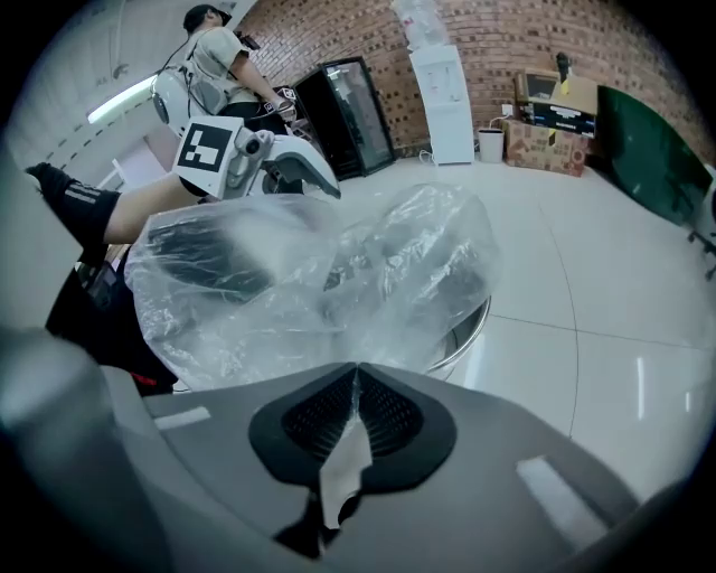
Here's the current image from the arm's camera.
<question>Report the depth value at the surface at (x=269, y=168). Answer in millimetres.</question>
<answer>176 millimetres</answer>
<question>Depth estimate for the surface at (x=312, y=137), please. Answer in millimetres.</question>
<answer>1424 millimetres</answer>
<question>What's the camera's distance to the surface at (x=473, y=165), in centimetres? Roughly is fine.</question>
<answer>96 centimetres</answer>
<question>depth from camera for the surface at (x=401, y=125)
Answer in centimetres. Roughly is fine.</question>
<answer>123 centimetres</answer>
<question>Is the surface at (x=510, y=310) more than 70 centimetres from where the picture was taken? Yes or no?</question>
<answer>no</answer>
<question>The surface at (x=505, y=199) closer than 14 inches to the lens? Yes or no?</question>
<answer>no</answer>
